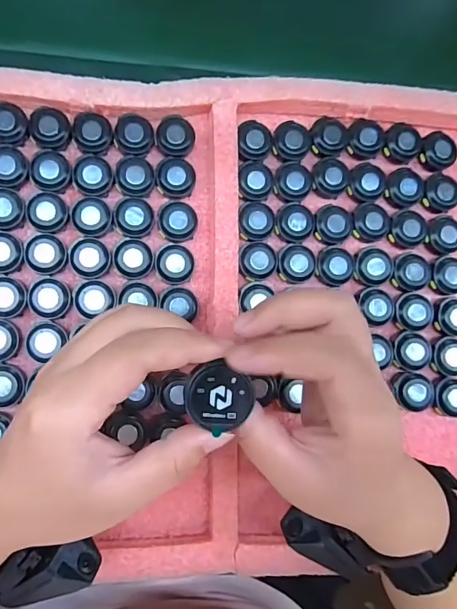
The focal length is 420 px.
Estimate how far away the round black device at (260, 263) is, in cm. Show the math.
Edges: (258, 242), (258, 279)
Real size: about 2.8 cm
Size in the image = 279 - 242 = 37 px
Depth = focal length * real size / size in the image = 420 * 2.8 / 37 = 31.8 cm
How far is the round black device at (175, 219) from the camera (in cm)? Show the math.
Edges: (178, 202), (178, 241)
Real size: about 2.9 cm
Size in the image = 241 - 202 = 39 px
Depth = focal length * real size / size in the image = 420 * 2.9 / 39 = 31.2 cm
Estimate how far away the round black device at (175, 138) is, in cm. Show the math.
Edges: (174, 115), (174, 156)
Real size: about 3.1 cm
Size in the image = 156 - 115 = 41 px
Depth = focal length * real size / size in the image = 420 * 3.1 / 41 = 31.8 cm
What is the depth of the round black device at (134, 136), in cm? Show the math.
Edges: (134, 114), (134, 155)
Real size: about 3.1 cm
Size in the image = 155 - 114 = 41 px
Depth = focal length * real size / size in the image = 420 * 3.1 / 41 = 31.8 cm
